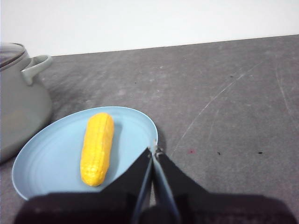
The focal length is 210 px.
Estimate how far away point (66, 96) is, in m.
0.497
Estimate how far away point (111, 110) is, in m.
0.380
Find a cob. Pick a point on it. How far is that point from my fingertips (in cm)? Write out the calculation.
Where the fingertips would meet: at (153, 151), depth ~ 13.4 cm
Cob: at (97, 147), depth ~ 27.2 cm
Forward = object depth - fingertip depth = 27.2 - 13.4 = 13.8 cm
Right of the fingertips ~ -7.2 cm
Down from the fingertips ~ 2.1 cm
Distance = sqrt(forward**2 + right**2 + down**2) = sqrt(13.8**2 + (-7.2)**2 + 2.1**2) = 15.7 cm
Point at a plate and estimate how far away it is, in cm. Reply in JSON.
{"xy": [42, 163], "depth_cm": 30.4}
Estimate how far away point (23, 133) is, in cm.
31.5
